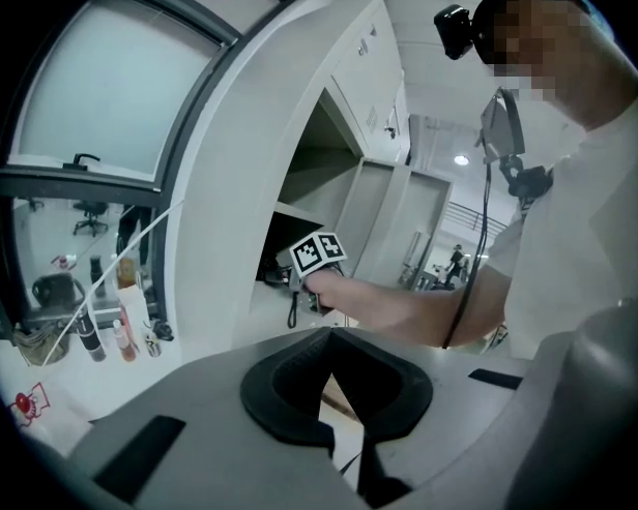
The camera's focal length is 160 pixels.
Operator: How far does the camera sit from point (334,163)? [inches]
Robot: 17.9
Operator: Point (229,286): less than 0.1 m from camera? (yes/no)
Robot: no
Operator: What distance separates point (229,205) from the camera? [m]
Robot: 0.178
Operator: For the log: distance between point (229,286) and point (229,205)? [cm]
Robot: 12.2
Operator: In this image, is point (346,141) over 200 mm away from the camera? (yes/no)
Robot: yes
